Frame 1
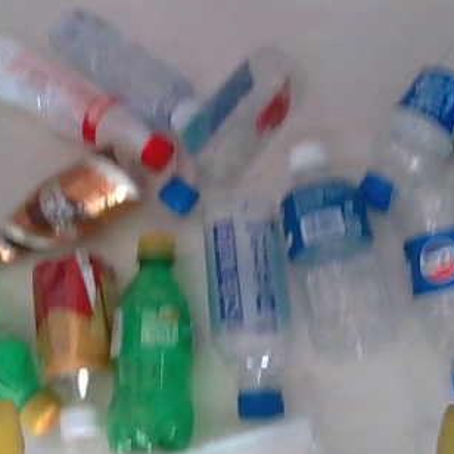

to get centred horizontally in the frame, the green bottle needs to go right.
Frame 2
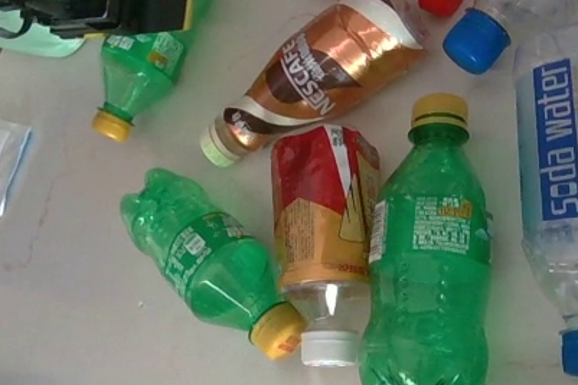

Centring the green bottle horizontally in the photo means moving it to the left.
